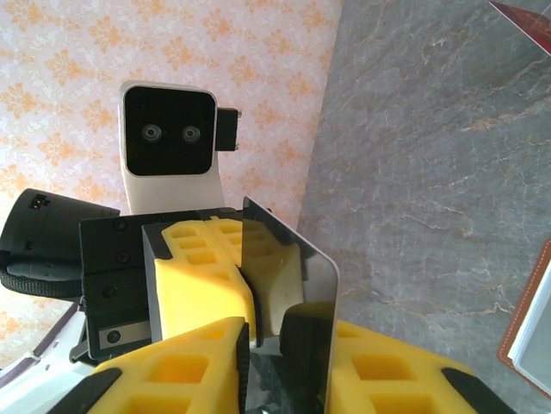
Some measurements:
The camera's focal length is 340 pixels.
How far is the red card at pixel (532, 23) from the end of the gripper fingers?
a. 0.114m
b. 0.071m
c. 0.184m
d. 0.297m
d. 0.297m

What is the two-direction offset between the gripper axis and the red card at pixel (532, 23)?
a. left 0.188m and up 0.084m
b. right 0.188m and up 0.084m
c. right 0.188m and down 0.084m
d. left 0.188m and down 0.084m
b. right 0.188m and up 0.084m

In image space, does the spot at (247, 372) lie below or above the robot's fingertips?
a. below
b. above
a. below

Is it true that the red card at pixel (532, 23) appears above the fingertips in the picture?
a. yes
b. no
a. yes

